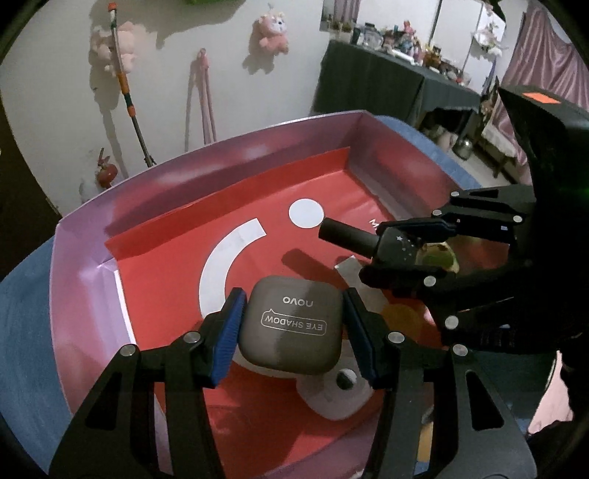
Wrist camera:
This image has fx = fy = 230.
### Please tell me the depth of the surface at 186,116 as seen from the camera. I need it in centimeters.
about 98.2 cm

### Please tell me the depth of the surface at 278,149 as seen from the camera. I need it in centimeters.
about 19.4 cm

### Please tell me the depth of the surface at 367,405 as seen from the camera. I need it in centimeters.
about 11.9 cm

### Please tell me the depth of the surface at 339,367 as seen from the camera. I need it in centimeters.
about 11.5 cm

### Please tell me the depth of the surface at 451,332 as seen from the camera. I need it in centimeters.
about 7.6 cm

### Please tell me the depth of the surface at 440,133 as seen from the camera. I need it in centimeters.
about 155.4 cm

